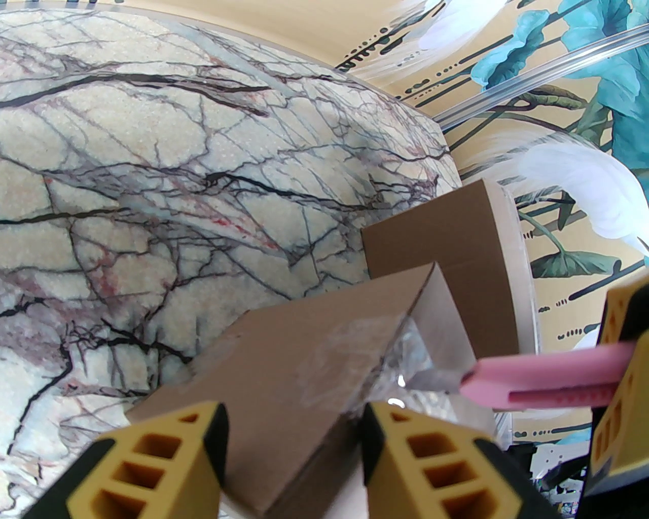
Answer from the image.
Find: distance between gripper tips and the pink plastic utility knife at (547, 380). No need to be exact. 8cm
